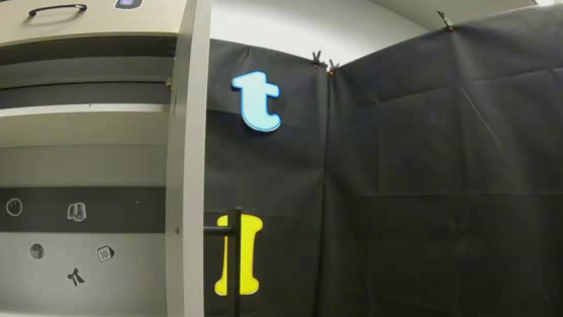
Less than 90 cm from the camera: is that where the spot at [302, 234] is? (yes/no) Answer: No
Please verify whether the lens is less than 300 cm from the spot at [343, 121]. (yes/no) Answer: Yes
Work out how far the spot at [255, 34] is from the camera's viewpoint. Answer: 145.7 cm
Please report the distance between the lens and the spot at [132, 217]. Answer: 67.4 cm
The spot at [275, 167] nearer to the lens than the spot at [492, 218]? (yes/no) Answer: No
